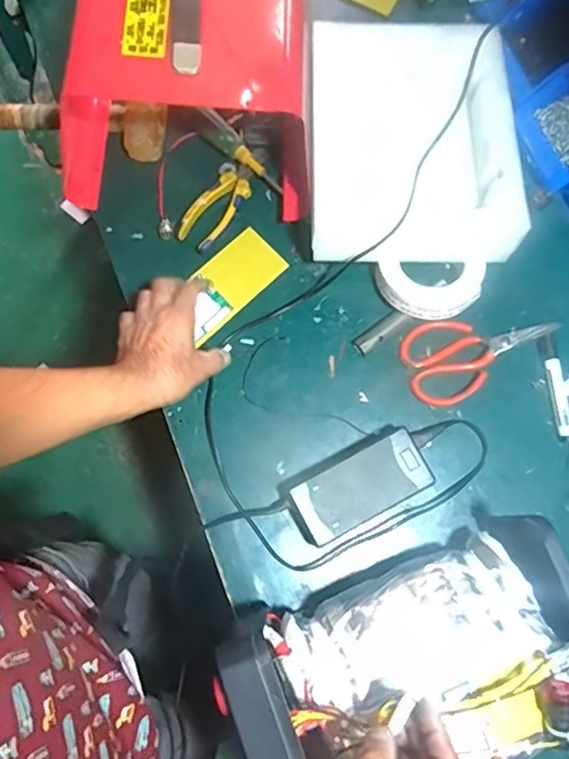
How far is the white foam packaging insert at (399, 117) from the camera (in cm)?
68.0
